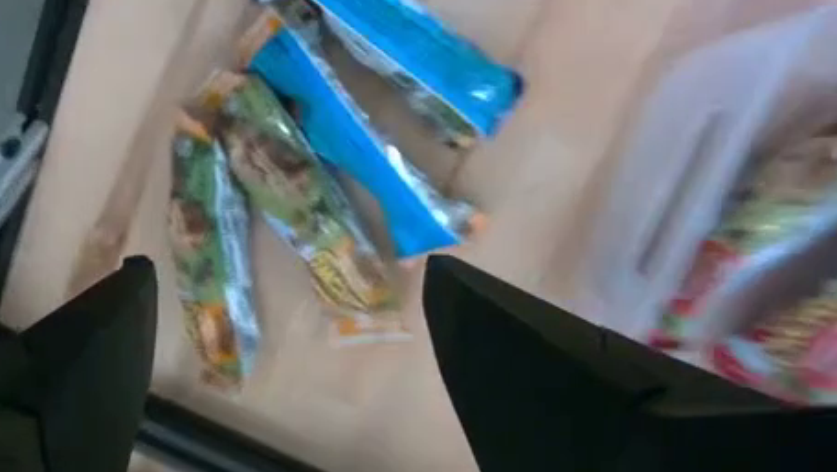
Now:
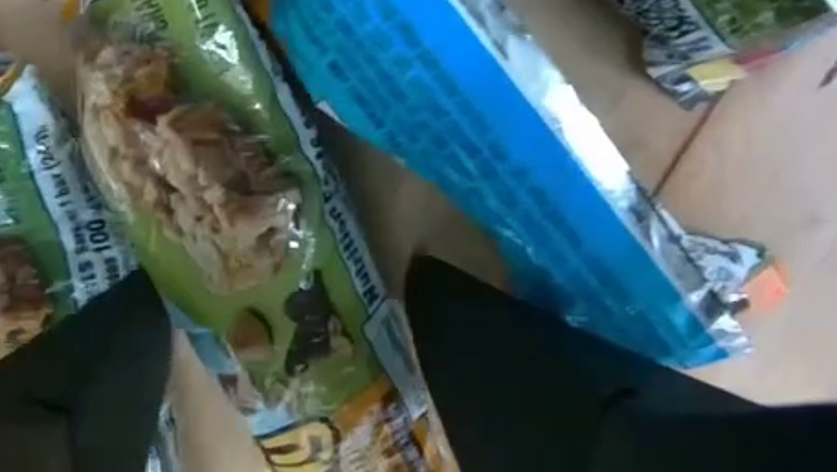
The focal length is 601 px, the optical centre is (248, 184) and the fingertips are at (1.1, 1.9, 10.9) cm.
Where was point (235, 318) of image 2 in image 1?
[292, 213]
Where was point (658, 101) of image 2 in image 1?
[444, 149]
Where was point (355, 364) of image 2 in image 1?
[339, 230]
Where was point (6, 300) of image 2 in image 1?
[191, 227]
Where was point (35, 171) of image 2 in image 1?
[213, 175]
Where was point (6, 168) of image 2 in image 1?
[195, 173]
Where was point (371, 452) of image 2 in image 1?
[351, 264]
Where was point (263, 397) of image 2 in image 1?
[305, 242]
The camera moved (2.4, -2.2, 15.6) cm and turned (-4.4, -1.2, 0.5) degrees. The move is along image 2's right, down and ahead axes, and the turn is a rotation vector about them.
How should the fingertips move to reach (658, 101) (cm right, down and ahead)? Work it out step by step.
Same point in image 1: (444, 149)
Lens distortion: small
Without the rotation = (444, 149) rotated by (4.4, 1.2, -0.5) degrees = (459, 100)
Shift in x = 459 - 658 = -199 px
Pixels from centre = 459 - 248 = 211 px
Depth = (focal length · move right - pixels from centre · move ahead) / shift = (601 · 2.4 - 211 · 15.6) / (-199) = (1442.4 - 3291.6) / (-199) = -1849.2 / (-199) = 9.3 cm
Right of the camera = (x - centre x) · depth / focal length = (658 - 248) · 9.3 / 601 = 6.3 cm
Down from the camera = (y - centre y) · depth / focal length = (101 - 184) · 9.3 / 601 = -1.3 cm
From the fingertips = (right, down, depth) - fingertips = (6.3, -1.3, 9.3) - (1.1, 1.9, 10.9) = (5.2, -3.2, -1.6) cm
Between the fingers? no
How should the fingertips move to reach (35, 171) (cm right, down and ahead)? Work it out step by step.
Same point in image 1: (213, 175)
Lens distortion: small
Without the rotation = (213, 175) rotated by (4.4, 1.2, -0.5) degrees = (225, 129)
Shift in x = 225 - 35 = 190 px
Pixels from centre = 225 - 248 = -23 px
Depth = (focal length · move right - pixels from centre · move ahead) / shift = (601 · 2.4 - (-23) · 15.6) / 190 = (1442.4 - (-358.8)) / 190 = 1801.2 / 190 = 9.5 cm
Right of the camera = (x - centre x) · depth / focal length = (35 - 248) · 9.5 / 601 = -3.4 cm
Down from the camera = (y - centre y) · depth / focal length = (171 - 184) · 9.5 / 601 = -0.2 cm
From the fingertips = (right, down, depth) - fingertips = (-3.4, -0.2, 9.5) - (1.1, 1.9, 10.9) = (-4.5, -2.1, -1.4) cm
Between the fingers? no
